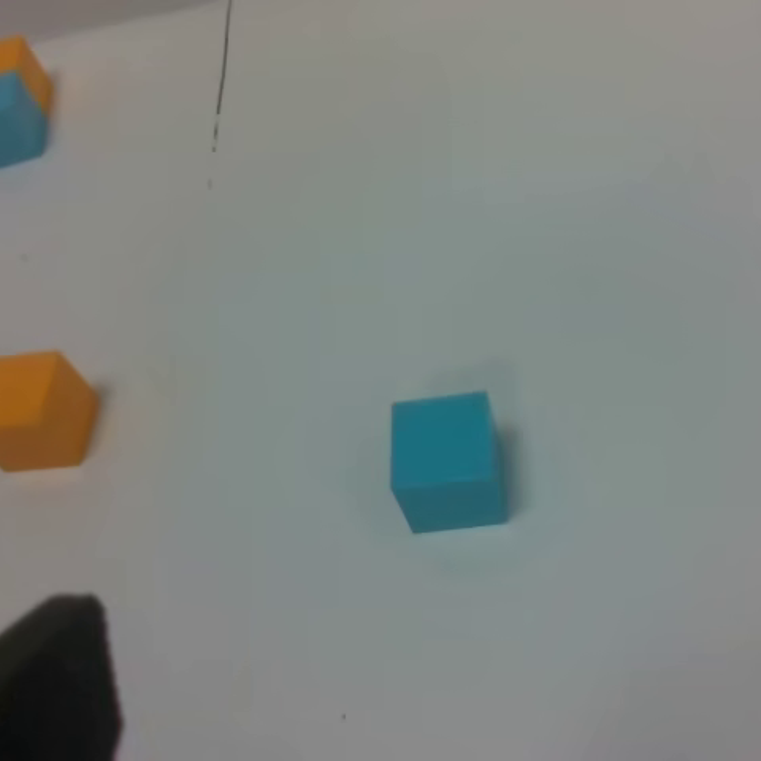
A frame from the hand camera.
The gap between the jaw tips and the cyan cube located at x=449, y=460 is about 25.2 centimeters.
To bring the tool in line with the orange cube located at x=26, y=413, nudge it left.
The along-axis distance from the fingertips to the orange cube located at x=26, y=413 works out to 29.9 centimeters.
